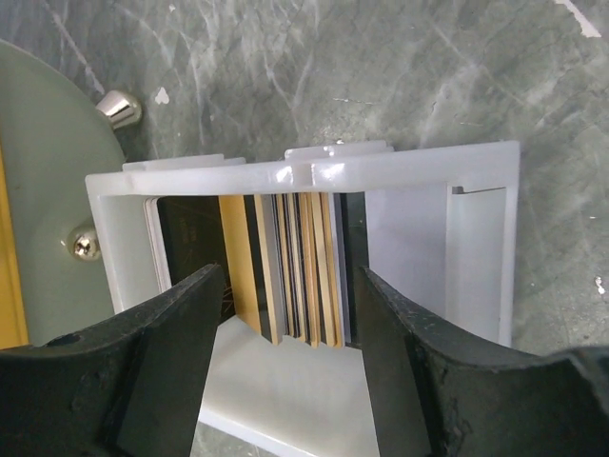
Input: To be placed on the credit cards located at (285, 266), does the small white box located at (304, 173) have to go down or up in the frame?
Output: down
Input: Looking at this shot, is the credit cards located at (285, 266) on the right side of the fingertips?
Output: no
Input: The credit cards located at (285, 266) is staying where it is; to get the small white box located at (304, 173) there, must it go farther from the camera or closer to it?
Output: farther
